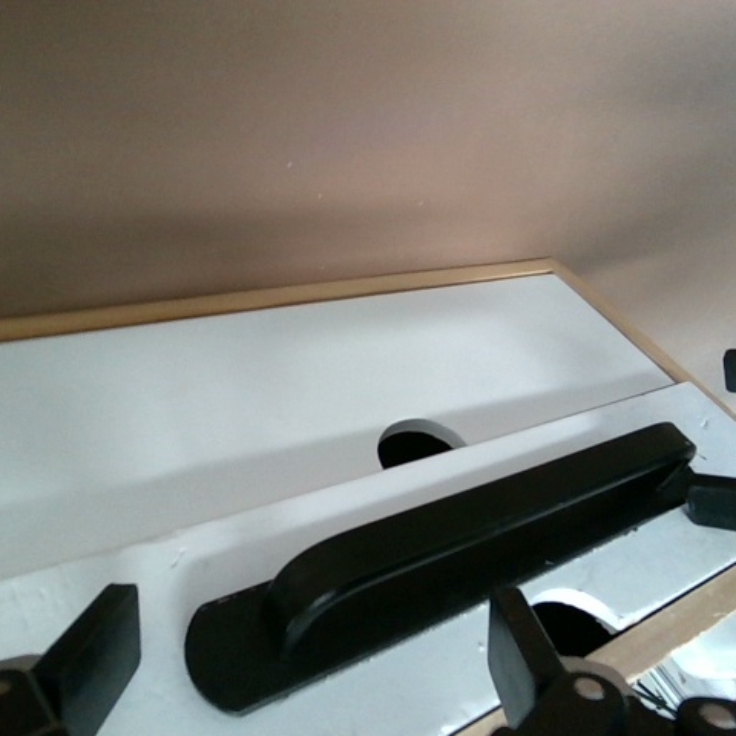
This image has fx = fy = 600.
Looking at the picture, what's the actual width of the handle? Roughly is fine. Answer: about 4 cm
How far is the handle from me, looking through this camera? Roughly is fine. Answer: about 18 cm
